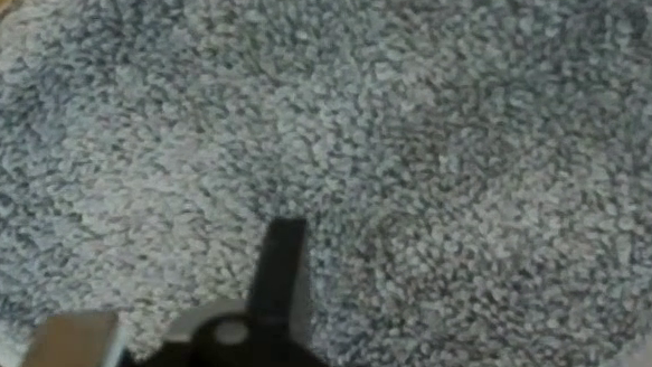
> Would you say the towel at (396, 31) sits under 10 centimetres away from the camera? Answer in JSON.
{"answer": false}
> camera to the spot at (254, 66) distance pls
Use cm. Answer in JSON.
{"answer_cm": 16.2}
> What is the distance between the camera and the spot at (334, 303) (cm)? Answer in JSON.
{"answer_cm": 17.9}
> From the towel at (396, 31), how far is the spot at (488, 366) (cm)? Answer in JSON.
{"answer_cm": 7.5}
